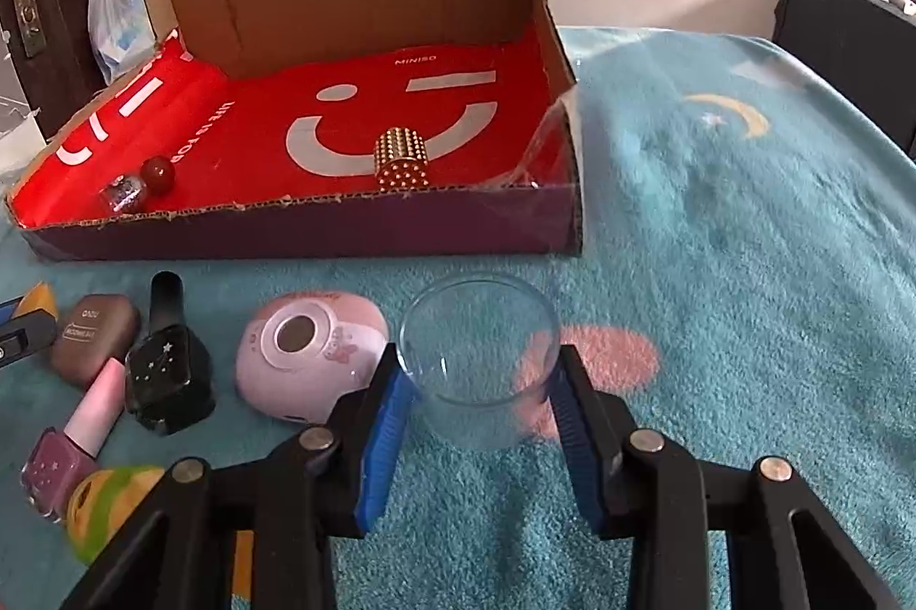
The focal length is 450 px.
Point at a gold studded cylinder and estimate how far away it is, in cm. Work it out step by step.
Location: (399, 151)
Edge pixels: (374, 161), (427, 157)
Size in pixels = sqrt((427 - 374)^2 + (161 - 157)^2) = 53 px
True size ≈ 2.4 cm
Distance from the camera = focal length * true size / size in pixels = 450 * 2.4 / 53 = 20.4 cm
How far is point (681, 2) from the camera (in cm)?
109.5
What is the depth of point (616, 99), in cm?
26.9
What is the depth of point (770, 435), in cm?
10.6
